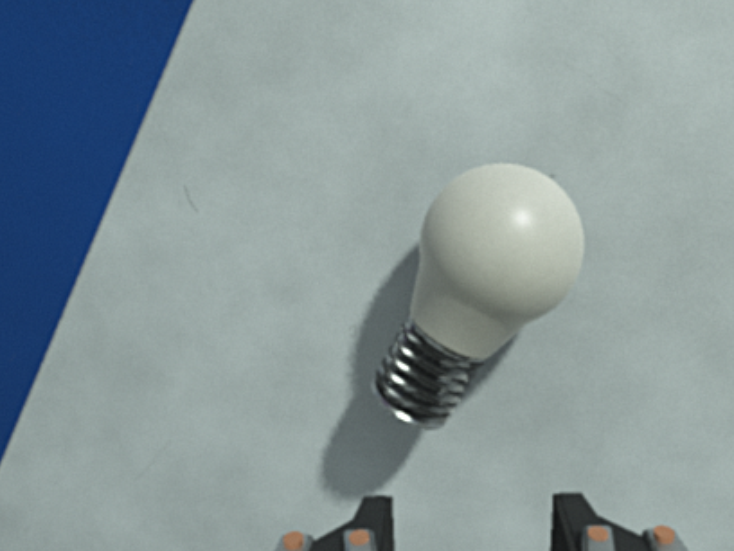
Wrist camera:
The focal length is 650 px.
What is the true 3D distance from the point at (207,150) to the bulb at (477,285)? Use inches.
approximately 4.1 inches
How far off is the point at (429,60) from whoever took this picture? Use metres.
approximately 0.190 metres
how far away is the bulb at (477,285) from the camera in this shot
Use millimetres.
approximately 157 millimetres
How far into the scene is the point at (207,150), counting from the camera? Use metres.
approximately 0.214 metres
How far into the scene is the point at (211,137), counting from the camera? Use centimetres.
approximately 21.3 centimetres
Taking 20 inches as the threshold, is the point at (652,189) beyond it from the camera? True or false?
false
